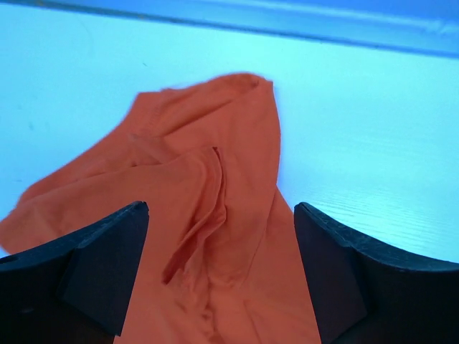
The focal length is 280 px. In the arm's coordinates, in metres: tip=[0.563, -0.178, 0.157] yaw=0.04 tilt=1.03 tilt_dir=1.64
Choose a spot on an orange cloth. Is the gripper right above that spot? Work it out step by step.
Orange cloth: pixel (193, 150)
Where the gripper would land: (232, 210)
Offset right in the picture ≈ -0.038 m
Offset up in the picture ≈ 0.059 m
Picture right, in the arm's axes = (cos(yaw), sin(yaw)) = (cos(0.04), sin(0.04)) = (0.999, 0.040)
Picture up, in the arm's axes = (-sin(yaw), cos(yaw)) = (-0.040, 0.999)
Move = offset right × picture right + offset up × picture up = -0.038 × (0.999, 0.040) + 0.059 × (-0.040, 0.999) = (-0.040, 0.057) m
New position = tip + move = (0.563, -0.178) + (-0.040, 0.057) = (0.523, -0.121) m
Distance to move = √((-0.040)² + 0.057²) = 0.070 m
Lined up (within 0.02 m)? 0.070 ≥ 0.02, so no
